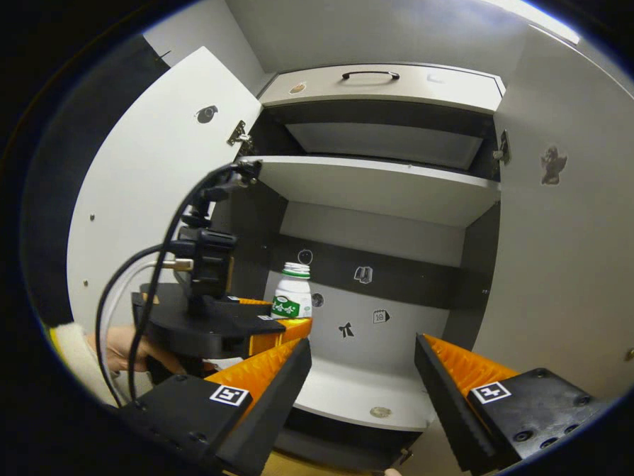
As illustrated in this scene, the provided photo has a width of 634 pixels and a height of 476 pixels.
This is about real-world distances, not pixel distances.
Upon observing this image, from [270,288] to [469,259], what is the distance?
1.684 ft

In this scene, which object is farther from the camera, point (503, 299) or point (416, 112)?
point (416, 112)

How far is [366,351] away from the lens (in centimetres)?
48.9

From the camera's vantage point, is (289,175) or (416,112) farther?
(289,175)

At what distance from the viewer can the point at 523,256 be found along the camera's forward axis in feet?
0.50

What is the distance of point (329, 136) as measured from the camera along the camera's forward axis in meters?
0.54

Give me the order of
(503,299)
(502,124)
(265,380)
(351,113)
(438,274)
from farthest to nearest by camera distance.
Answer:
(438,274) > (351,113) > (502,124) > (503,299) > (265,380)

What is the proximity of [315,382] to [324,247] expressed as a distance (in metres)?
0.37

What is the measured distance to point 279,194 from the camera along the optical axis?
0.61 meters

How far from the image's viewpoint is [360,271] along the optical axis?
0.54m

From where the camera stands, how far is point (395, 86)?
0.31 meters

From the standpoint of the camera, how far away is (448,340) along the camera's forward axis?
37.8 centimetres

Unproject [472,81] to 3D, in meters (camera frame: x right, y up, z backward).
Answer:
(0.281, 0.357, -0.256)

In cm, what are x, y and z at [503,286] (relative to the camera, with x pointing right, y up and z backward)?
(20.4, -6.4, -18.3)

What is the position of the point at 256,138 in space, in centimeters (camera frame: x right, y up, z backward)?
(-14.5, 24.9, -45.3)

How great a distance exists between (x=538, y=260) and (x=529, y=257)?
0.70 inches

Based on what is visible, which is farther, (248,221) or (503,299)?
(248,221)

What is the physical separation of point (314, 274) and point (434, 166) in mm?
462

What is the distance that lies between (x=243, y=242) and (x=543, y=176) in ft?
1.81

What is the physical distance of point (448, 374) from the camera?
0.08m

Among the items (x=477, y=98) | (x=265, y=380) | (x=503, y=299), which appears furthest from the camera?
(x=477, y=98)

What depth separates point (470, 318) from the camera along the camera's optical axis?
29.3 cm

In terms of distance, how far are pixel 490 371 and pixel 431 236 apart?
47.3 centimetres
